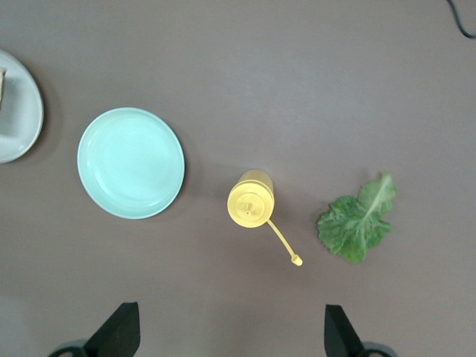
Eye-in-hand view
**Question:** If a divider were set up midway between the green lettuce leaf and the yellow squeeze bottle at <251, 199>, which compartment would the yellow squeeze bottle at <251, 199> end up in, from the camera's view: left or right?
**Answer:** left

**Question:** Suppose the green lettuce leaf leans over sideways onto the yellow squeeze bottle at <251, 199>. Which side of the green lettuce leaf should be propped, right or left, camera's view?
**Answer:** left

